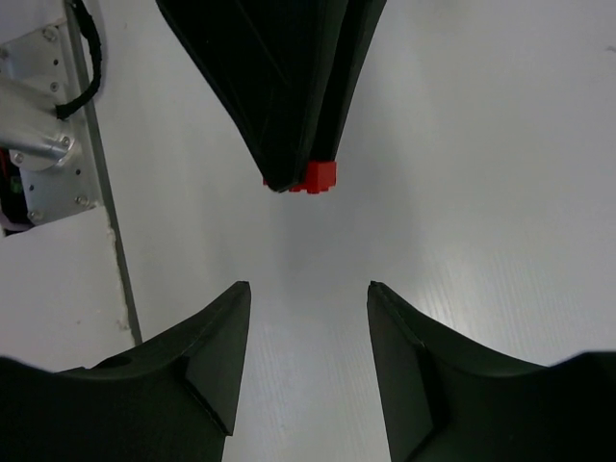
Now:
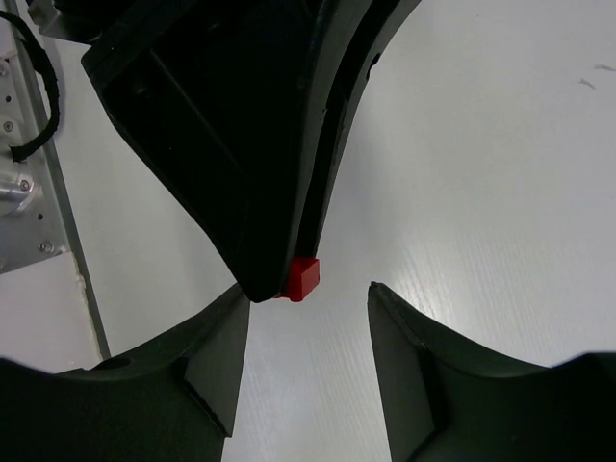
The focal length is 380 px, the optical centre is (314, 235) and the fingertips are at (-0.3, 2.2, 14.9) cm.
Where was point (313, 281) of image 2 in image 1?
[330, 180]
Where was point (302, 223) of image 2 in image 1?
[320, 122]
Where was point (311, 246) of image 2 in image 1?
[329, 152]
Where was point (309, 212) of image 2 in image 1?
[326, 118]
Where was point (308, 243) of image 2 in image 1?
[326, 148]
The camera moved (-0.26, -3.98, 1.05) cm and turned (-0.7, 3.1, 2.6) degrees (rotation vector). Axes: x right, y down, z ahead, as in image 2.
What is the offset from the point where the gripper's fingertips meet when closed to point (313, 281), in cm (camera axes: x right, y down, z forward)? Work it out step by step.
Same point in image 1: (330, 180)
Lens distortion: small
Corrected for the turn = (330, 180) rotated by (0.7, -3.1, -2.6) degrees = (307, 175)
Parallax in y = 175 - 281 = -106 px
Pixels from centre = 175 - 235 = -60 px
Depth = (focal length × move down - pixels from centre × move ahead) / parallax = (380 × (-3.98) - (-60) × 1.05) / (-106) = (-1512.4 - (-63)) / (-106) = -1449.4 / (-106) = 13.7 cm
Right of the camera = (x - centre x) × depth / focal length = (313 - 314) × 13.7 / 380 = 0.0 cm
Down from the camera = (y - centre y) × depth / focal length = (281 - 235) × 13.7 / 380 = 1.7 cm
From the fingertips = (right, down, depth) - fingertips = (0.0, 1.7, 13.7) - (-0.3, 2.2, 14.9) = (0.3, -0.5, -1.2) cm
Would the fingertips close on that exact spot? maybe
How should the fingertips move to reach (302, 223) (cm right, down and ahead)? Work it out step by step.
Same point in image 1: (320, 122)
Lens distortion: small
Corrected for the turn = (320, 122) rotated by (0.7, -3.1, -2.6) degrees = (294, 117)
Parallax in y = 117 - 223 = -106 px
Pixels from centre = 117 - 235 = -118 px
Depth = (focal length × move down - pixels from centre × move ahead) / parallax = (380 × (-3.98) - (-118) × 1.05) / (-106) = (-1512.4 - (-123.9)) / (-106) = -1388.5 / (-106) = 13.1 cm
Right of the camera = (x - centre x) × depth / focal length = (302 - 314) × 13.1 / 380 = -0.4 cm
Down from the camera = (y - centre y) × depth / focal length = (223 - 235) × 13.1 / 380 = -0.4 cm
From the fingertips = (right, down, depth) - fingertips = (-0.4, -0.4, 13.1) - (-0.3, 2.2, 14.9) = (-0.1, -2.6, -1.8) cm
Would the fingertips close on that exact spot? no
